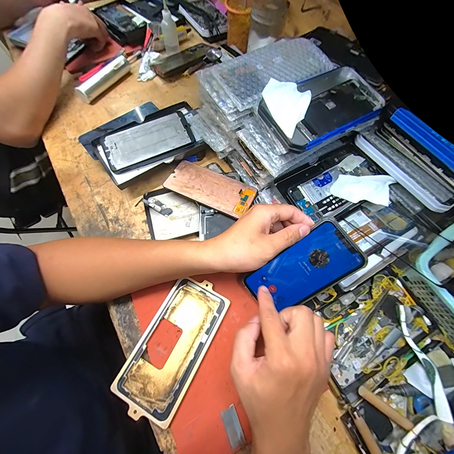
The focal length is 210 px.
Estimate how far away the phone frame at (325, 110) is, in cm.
28.6
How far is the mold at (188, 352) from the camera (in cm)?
27.7
